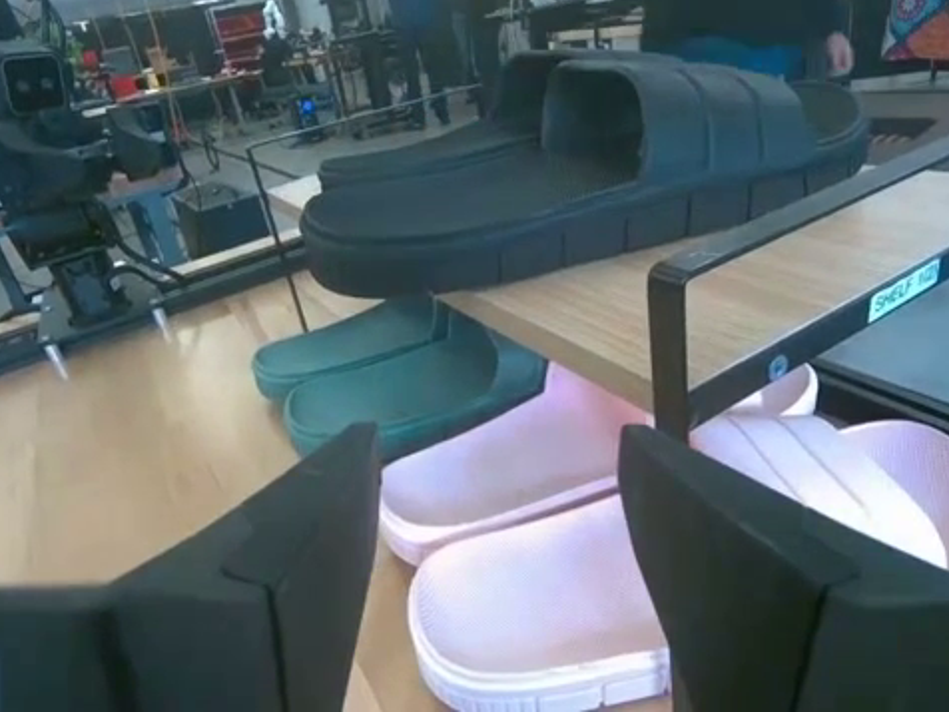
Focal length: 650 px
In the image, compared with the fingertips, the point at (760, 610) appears lower.
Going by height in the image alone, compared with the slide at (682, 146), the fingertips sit lower.
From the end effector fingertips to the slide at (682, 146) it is 18.7 cm.
